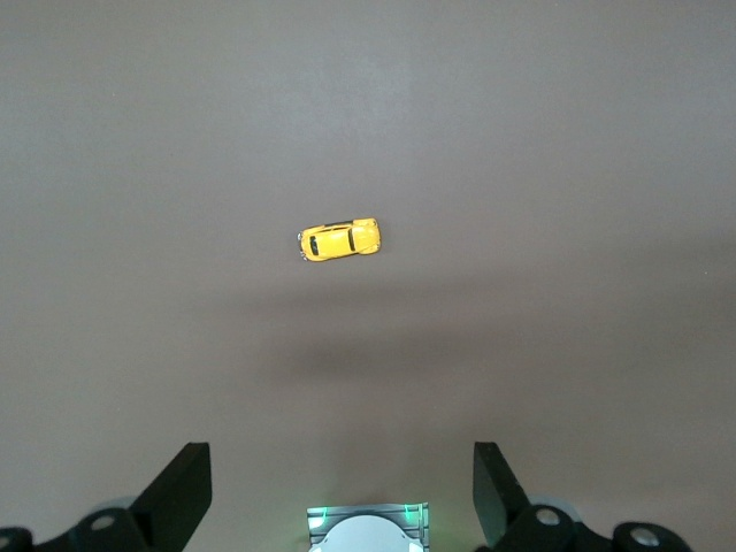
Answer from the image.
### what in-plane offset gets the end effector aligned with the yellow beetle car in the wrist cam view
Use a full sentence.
To face the yellow beetle car head-on, the hand should translate 3.6 centimetres to the left and 7.7 centimetres up.

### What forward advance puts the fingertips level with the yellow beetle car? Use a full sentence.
The forward offset of the yellow beetle car from the gripper's fingertips along the tool axis is 42.6 centimetres.

